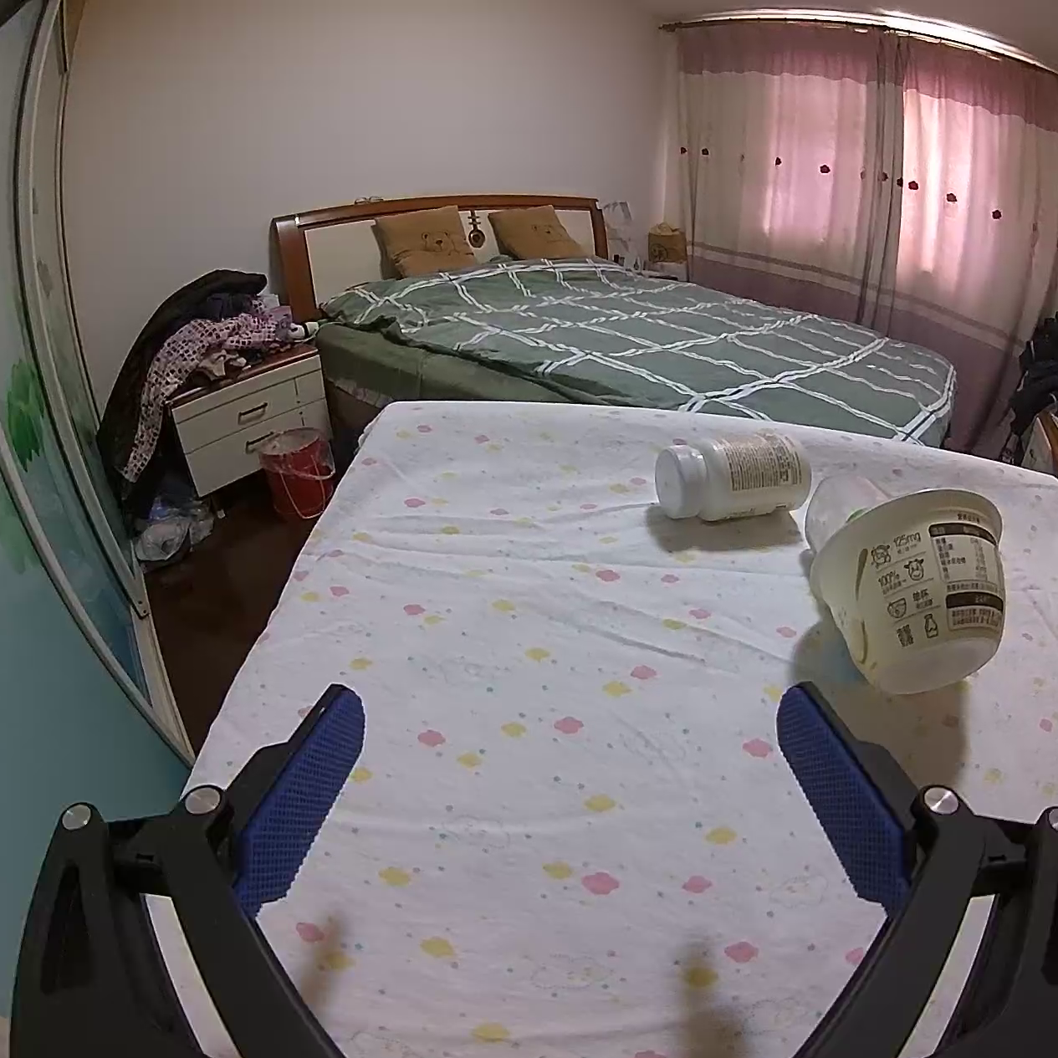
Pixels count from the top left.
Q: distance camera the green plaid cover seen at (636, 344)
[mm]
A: about 1278 mm
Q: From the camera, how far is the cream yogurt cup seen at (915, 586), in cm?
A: about 15 cm
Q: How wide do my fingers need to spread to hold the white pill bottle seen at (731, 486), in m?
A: about 0.04 m
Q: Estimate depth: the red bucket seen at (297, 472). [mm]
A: about 1528 mm
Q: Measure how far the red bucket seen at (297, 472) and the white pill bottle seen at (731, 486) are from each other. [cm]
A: about 161 cm
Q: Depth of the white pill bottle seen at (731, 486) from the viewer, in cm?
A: about 26 cm
